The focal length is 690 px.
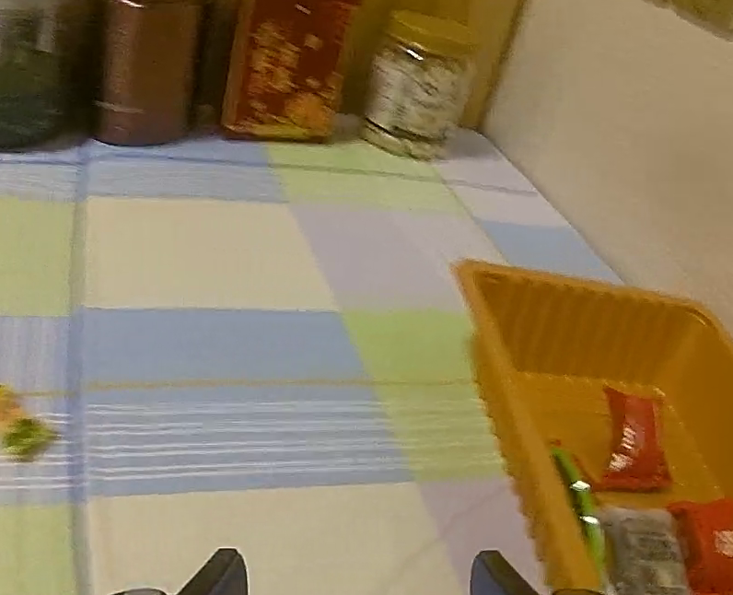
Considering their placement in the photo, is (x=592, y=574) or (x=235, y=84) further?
(x=235, y=84)

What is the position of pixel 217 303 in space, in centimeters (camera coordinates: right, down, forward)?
(-9.8, 0.3, 44.9)

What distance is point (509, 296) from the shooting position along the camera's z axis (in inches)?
17.18

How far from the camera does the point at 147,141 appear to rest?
61.3 cm

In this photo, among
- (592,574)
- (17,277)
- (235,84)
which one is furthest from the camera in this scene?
(235,84)

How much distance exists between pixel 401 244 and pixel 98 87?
314 mm

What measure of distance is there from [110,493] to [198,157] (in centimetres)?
38.2

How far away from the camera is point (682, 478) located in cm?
41.1

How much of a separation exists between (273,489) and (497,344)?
141mm

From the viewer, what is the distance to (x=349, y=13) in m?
0.614

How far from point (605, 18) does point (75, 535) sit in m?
0.656

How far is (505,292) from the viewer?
1.427 ft

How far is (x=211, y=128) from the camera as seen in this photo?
0.675m

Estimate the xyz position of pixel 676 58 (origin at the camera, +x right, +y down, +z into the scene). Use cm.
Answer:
(27.8, -22.5, 55.8)

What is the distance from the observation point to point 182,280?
1.518ft

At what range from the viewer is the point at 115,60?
56.7 centimetres

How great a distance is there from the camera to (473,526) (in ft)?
1.128

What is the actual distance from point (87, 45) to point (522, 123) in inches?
18.98

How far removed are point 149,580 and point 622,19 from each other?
63.9cm

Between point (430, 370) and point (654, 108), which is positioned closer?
point (430, 370)

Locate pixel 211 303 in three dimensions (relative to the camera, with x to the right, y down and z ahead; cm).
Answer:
(-10.2, 0.3, 44.8)

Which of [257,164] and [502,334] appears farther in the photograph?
[257,164]

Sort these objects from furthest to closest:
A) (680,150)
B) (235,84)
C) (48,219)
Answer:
1. (235,84)
2. (680,150)
3. (48,219)
